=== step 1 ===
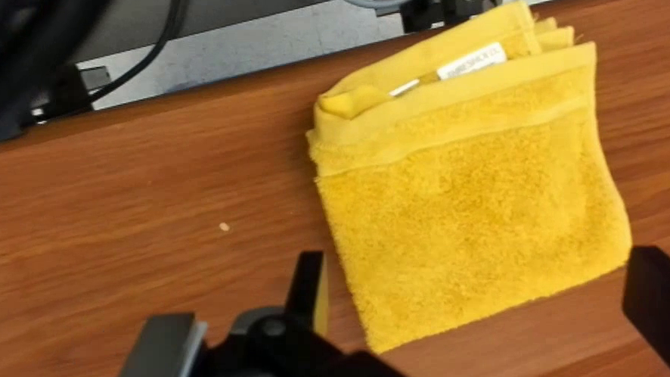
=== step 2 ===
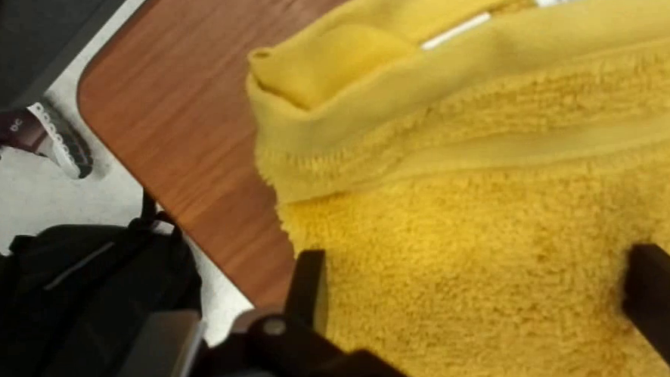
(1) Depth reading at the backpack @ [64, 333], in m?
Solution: 0.821 m
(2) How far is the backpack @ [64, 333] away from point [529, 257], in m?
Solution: 0.820 m
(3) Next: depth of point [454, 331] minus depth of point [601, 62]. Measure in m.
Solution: 0.022 m
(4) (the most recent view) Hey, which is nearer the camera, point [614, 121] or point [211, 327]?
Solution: Point [614, 121]
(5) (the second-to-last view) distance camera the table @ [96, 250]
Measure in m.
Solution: 0.331 m
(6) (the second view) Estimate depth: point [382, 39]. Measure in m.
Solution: 0.145 m
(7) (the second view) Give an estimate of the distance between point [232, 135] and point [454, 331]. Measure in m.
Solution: 0.097 m
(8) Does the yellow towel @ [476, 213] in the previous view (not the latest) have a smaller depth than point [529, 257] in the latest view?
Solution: No
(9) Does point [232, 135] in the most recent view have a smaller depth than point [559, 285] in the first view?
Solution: Yes
